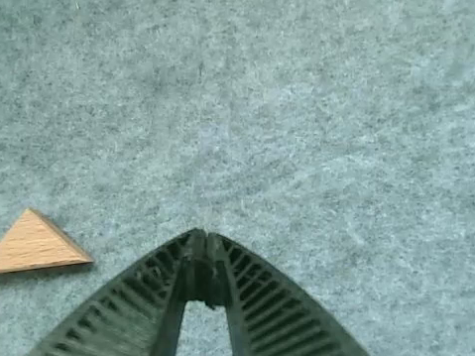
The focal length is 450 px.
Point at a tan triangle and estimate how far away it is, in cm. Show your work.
Location: (33, 244)
Edges: (26, 210), (33, 269)
Size in the image = sqrt((33 - 26)**2 + (269 - 210)**2) = 59 px
Real size ~ 2.4 cm
Distance = focal length * real size / size in the image = 450 * 2.4 / 59 = 18.3 cm
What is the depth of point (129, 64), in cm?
20.4
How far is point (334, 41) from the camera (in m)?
0.193
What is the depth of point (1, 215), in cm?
19.5
